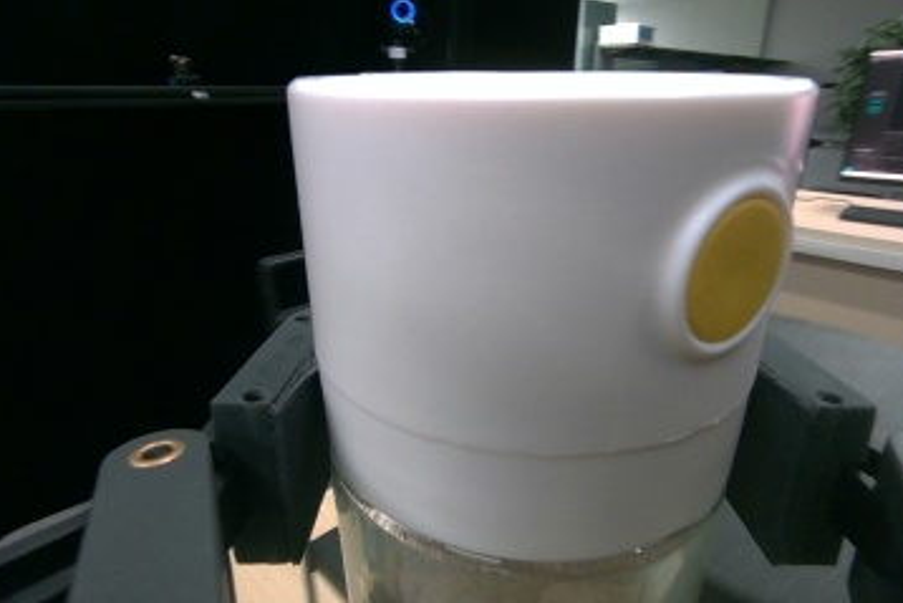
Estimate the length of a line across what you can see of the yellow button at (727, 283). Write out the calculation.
Physical size ≈ 1.5 cm
Opposite edges: (700, 339), (770, 199)
Apparent size = sqrt((770 - 700)^2 + (339 - 199)^2) = 157 px
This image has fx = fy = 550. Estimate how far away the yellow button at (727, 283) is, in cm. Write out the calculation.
Distance = focal length * physical size / apparent size = 550 * 1.5 / 157 = 5.3 cm
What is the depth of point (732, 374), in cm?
6.3
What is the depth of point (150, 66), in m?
1.072
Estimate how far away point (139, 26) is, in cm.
104.5
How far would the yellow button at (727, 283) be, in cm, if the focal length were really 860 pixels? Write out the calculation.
Distance = focal length * physical size / apparent size = 860 * 1.5 / 157 = 8.2 cm
